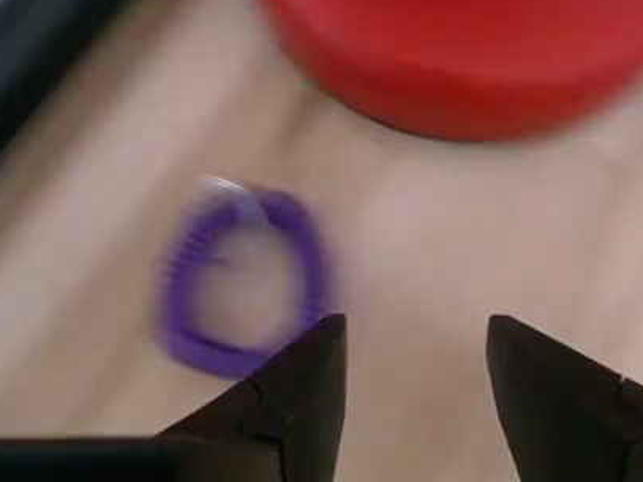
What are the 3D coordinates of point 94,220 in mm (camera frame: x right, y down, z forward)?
(-67, -6, 159)

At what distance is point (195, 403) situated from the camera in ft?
0.47

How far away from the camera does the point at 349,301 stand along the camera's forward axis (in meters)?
0.15

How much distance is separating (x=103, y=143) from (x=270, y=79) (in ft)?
0.18

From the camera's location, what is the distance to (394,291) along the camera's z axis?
0.15 meters

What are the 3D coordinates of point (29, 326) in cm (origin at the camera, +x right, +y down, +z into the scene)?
(-8.3, 2.5, 15.4)

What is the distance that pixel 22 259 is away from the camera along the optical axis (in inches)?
6.23

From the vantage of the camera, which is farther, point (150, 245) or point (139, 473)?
point (150, 245)

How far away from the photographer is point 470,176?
15.1 cm

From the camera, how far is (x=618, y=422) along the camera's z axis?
0.06m

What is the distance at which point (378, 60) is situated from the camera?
5.32 inches

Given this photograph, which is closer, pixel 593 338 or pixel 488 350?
pixel 488 350

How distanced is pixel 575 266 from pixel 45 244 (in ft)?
0.51

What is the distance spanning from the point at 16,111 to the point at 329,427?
134 millimetres

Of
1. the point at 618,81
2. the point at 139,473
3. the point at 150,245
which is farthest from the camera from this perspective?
the point at 150,245

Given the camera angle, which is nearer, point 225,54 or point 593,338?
point 593,338

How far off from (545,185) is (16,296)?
159 millimetres

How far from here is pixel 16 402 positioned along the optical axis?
15.0cm

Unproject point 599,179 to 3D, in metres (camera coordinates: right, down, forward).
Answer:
(0.084, -0.019, 0.147)

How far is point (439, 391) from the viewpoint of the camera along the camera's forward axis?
13.9cm

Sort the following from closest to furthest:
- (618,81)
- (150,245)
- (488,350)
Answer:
(488,350) → (618,81) → (150,245)

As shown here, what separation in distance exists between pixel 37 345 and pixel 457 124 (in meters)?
0.13

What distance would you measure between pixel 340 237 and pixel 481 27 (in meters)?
0.07
